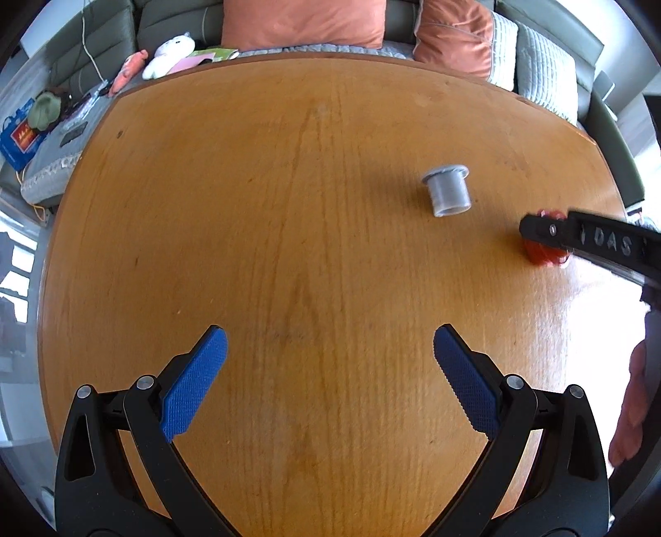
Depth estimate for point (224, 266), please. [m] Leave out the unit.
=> 0.138
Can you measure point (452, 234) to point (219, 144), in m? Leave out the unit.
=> 0.177
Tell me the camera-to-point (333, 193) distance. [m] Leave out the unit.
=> 0.153
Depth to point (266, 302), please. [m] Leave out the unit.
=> 0.134
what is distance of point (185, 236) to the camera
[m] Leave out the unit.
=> 0.142
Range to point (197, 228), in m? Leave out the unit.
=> 0.144
